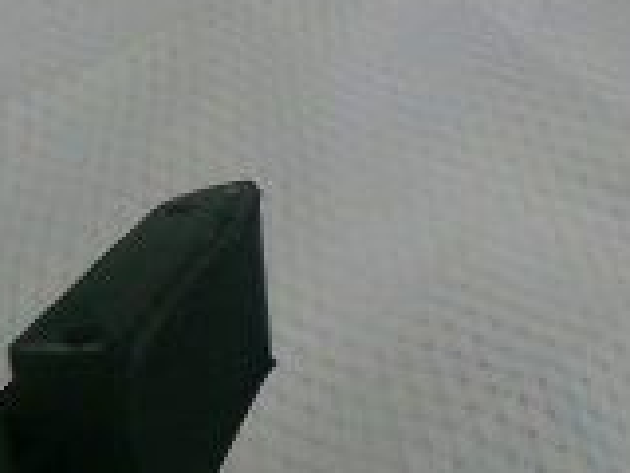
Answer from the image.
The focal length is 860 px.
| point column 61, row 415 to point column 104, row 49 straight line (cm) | 21 |
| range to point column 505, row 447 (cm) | 18 |
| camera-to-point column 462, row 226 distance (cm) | 22 |
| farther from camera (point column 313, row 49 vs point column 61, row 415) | point column 313, row 49 |
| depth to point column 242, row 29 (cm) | 27 |
